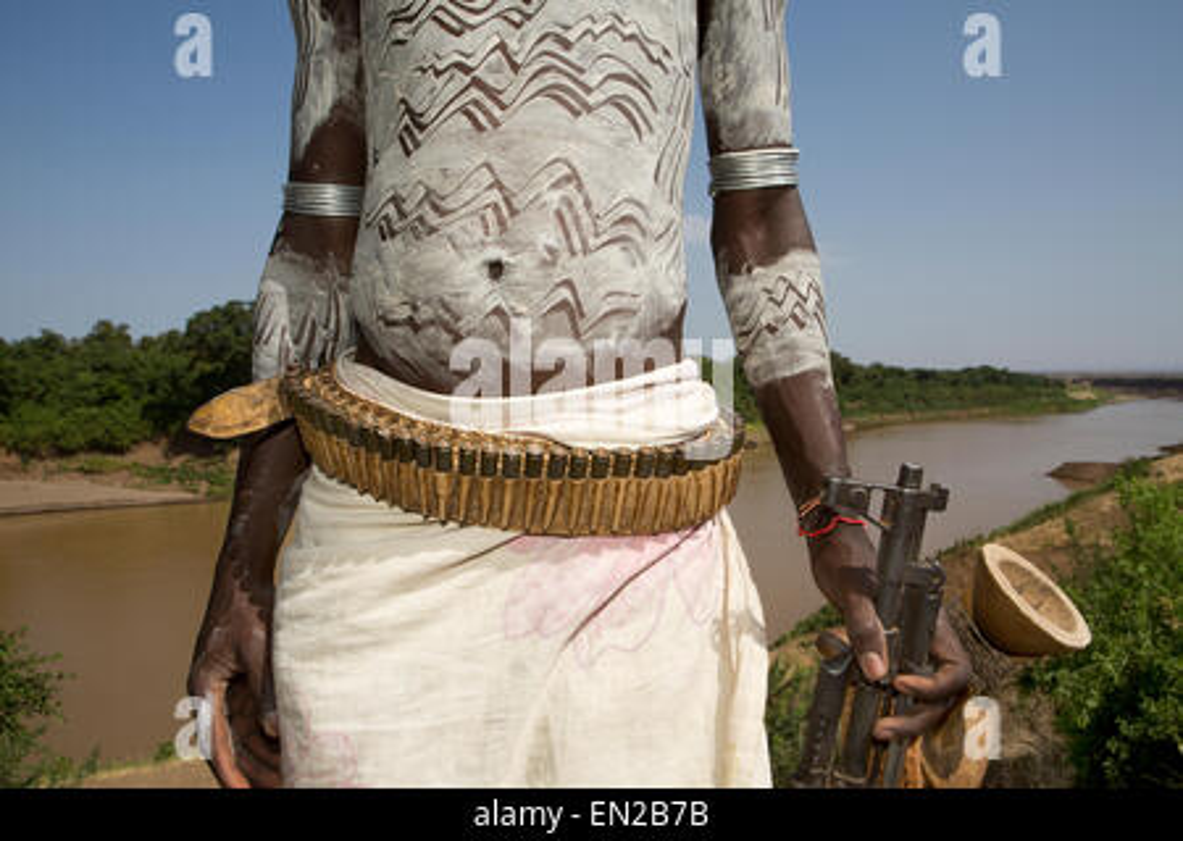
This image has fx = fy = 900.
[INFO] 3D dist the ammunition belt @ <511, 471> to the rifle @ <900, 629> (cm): 33.4
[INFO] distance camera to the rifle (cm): 70.8
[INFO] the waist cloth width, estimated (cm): 36.4
